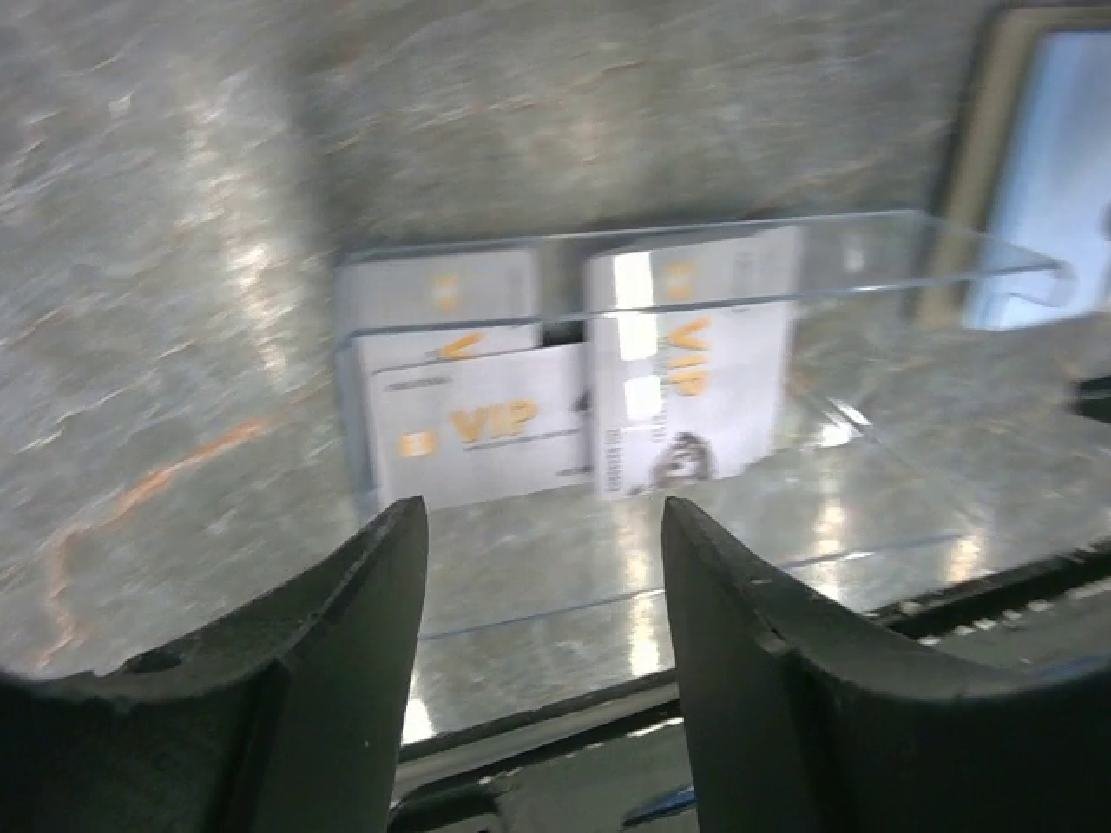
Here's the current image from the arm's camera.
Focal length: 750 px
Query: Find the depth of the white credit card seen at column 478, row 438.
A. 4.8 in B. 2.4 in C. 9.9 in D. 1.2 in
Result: C. 9.9 in
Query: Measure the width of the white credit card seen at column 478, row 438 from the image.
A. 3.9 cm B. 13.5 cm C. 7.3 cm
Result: C. 7.3 cm
